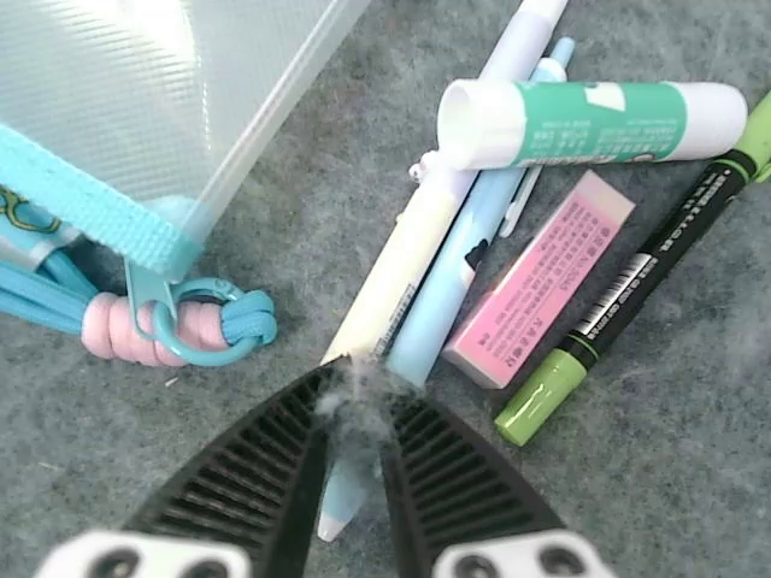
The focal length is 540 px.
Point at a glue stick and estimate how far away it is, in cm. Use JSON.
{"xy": [578, 121], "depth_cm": 12.7}
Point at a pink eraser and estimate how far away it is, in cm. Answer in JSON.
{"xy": [539, 281], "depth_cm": 13.5}
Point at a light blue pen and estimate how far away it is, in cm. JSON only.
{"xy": [452, 283], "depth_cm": 13.7}
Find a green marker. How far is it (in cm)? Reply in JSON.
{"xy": [627, 290], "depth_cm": 14.3}
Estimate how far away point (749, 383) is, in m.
0.151
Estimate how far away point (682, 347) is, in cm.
15.0
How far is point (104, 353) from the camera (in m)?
0.124
